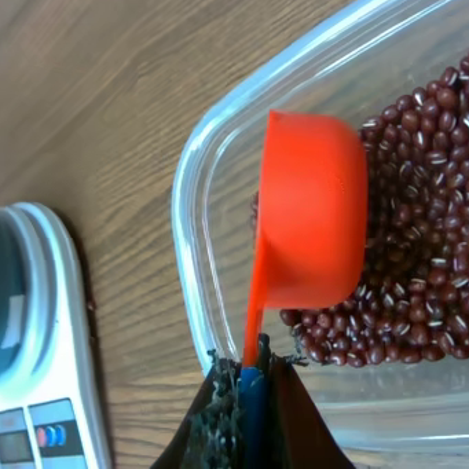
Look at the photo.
> In the approach direction, what's the distance between the fingertips and the orange scoop at (310,215)?
(a) 0.079 m
(b) 0.049 m
(c) 0.031 m
(d) 0.019 m
c
> How much up or down, in tool terms, separates the jaws' aim from the orange scoop at (310,215)?
(a) up: 0.025 m
(b) down: 0.025 m
a
> how much to nudge the hand left or right for the orange scoop at (310,215)
I need it in metres.
right: 0.011 m
